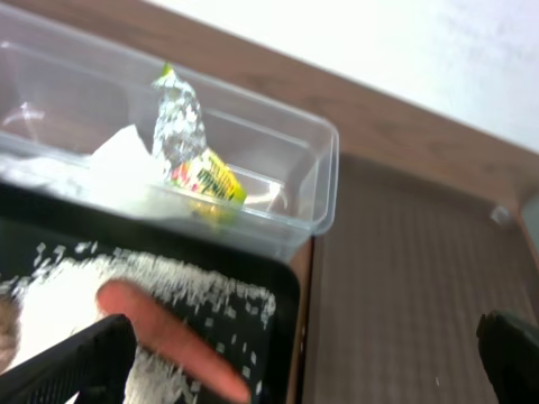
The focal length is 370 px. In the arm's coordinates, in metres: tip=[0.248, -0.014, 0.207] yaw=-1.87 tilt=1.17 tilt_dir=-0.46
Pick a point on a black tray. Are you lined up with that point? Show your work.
Black tray: pixel (5, 218)
Spot straight below the gripper: below the picture
Offset right in the picture ≈ -0.177 m
Offset up in the picture ≈ 0.135 m
Picture right, in the arm's axes = (cos(yaw), sin(yaw)) = (cos(-1.87), sin(-1.87)) = (-0.295, -0.956)
Picture up, in the arm's axes = (-sin(yaw), cos(yaw)) = (0.956, -0.295)
Move = offset right * picture right + offset up * picture up = -0.177 * (-0.295, -0.956) + 0.135 * (0.956, -0.295) = (0.181, 0.129) m
New position = tip + move = (0.248, -0.014) + (0.181, 0.129) = (0.429, 0.115) m
Length of the move = sqrt(0.181^2 + 0.129^2) = 0.222 m
Lined up (within 0.02 m)? 0.222 >= 0.02, so no
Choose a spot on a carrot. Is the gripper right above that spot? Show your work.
Carrot: pixel (164, 334)
Spot straight below the gripper: below the picture
Offset right in the picture ≈ -0.035 m
Offset up in the picture ≈ 0.054 m
Picture right, in the arm's axes = (cos(yaw), sin(yaw)) = (cos(-1.87), sin(-1.87)) = (-0.295, -0.956)
Picture up, in the arm's axes = (-sin(yaw), cos(yaw)) = (0.956, -0.295)
Move = offset right * picture right + offset up * picture up = -0.035 * (-0.295, -0.956) + 0.054 * (0.956, -0.295) = (0.062, 0.018) m
New position = tip + move = (0.248, -0.014) + (0.062, 0.018) = (0.310, 0.004) m
Length of the move = sqrt(0.062^2 + 0.018^2) = 0.065 m
Lined up (within 0.02 m)? 0.065 >= 0.02, so no
